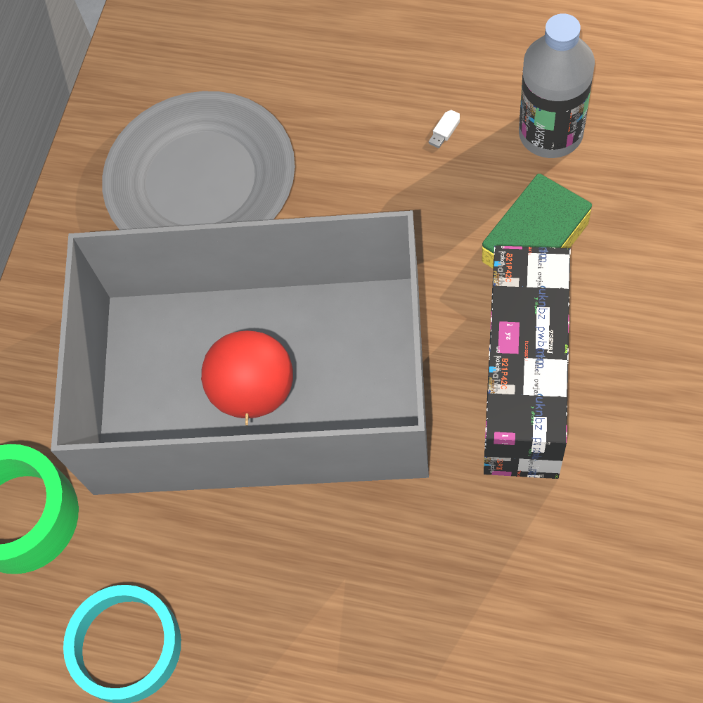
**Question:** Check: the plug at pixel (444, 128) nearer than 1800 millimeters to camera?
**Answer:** Yes.

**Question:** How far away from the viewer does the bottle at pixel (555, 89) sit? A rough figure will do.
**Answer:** 1067 millimeters from the camera.

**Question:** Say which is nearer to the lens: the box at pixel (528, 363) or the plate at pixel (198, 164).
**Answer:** The box is closer.

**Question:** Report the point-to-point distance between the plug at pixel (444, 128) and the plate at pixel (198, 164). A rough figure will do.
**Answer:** Around 248 millimeters, point to point.

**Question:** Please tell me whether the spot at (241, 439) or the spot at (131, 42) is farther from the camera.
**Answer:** I think the spot at (131, 42).

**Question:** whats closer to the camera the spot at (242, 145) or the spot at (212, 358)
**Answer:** The spot at (212, 358) is closest.

